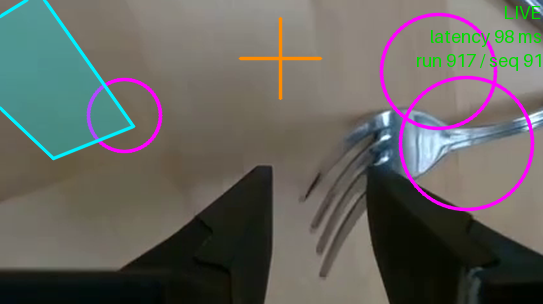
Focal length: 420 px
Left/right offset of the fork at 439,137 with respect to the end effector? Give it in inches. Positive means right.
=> +1.6
